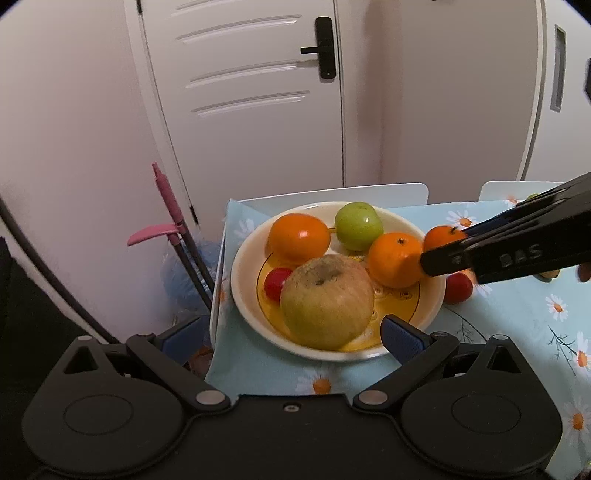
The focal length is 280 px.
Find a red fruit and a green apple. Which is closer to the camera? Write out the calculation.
Red fruit: pixel (272, 290), depth ≈ 24.4 cm
Green apple: pixel (358, 224), depth ≈ 26.8 cm
Depths: 24.4 < 26.8
Closer: red fruit
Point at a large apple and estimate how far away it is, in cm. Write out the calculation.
Position in the image: (327, 297)
Endpoints: (287, 326), (369, 277)
Size in pixels = √((369 - 287)² + (326 - 277)²) = 96 px
Actual size ≈ 6.8 cm
Distance from the camera = focal length × actual size / size in pixels = 280 × 6.8 / 96 = 19.8 cm
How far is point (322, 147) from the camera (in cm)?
116.0
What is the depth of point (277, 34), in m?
0.81
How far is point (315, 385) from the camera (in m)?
0.20
